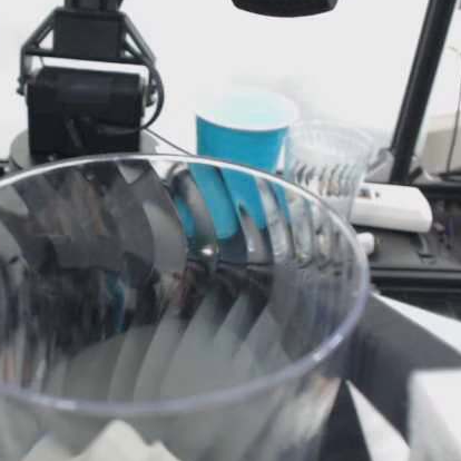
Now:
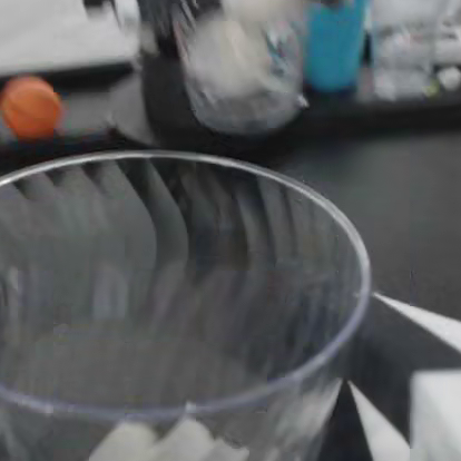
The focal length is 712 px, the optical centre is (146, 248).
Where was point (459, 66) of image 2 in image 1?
[372, 228]
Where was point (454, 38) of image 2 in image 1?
[368, 197]
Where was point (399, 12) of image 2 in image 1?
[317, 159]
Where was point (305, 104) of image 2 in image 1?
hidden
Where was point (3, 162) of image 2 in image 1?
out of view
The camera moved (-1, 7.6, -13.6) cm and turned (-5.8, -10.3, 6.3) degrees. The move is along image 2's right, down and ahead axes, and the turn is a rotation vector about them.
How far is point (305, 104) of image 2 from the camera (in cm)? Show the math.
Match in image 1: hidden, so can't triangulate
Estimated depth ≈ 71.2 cm
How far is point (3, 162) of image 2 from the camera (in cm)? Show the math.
Match in image 1: out of view, so can't triangulate
Estimated depth ≈ 73.1 cm
